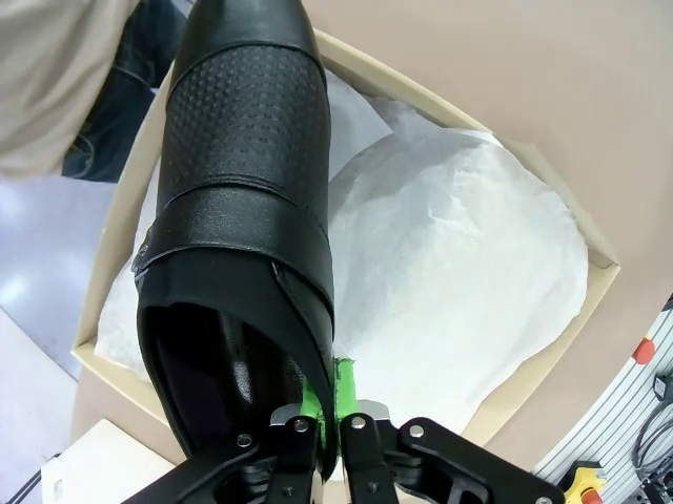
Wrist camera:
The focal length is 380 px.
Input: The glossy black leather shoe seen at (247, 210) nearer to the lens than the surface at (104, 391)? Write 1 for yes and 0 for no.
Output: 1
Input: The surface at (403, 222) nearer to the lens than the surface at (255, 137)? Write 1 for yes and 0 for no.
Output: 0
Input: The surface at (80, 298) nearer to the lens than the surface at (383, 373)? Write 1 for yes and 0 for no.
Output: 0
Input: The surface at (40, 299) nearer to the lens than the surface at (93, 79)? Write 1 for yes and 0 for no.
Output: 0
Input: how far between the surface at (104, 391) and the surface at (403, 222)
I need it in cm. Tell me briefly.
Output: My estimate is 47.0 centimetres.
